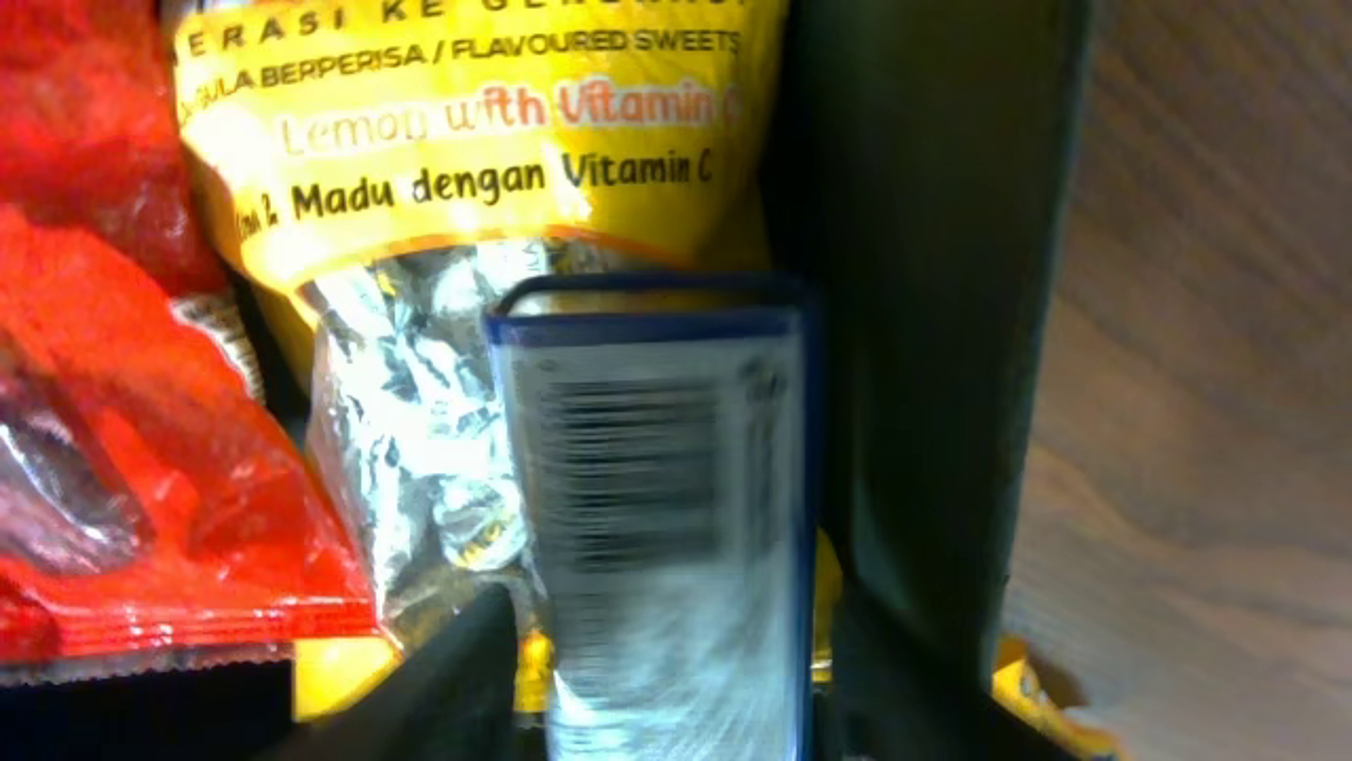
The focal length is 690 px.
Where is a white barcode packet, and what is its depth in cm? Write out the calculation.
Location: (660, 394)
Endpoints: (529, 517), (812, 517)
Span in the image = 812 - 529 = 283 px
Physical span: about 3.3 cm
Distance = focal length * physical span / span in the image = 690 * 3.3 / 283 = 8.0 cm
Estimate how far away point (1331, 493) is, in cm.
18.8
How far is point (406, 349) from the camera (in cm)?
9.9
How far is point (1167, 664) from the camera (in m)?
0.211
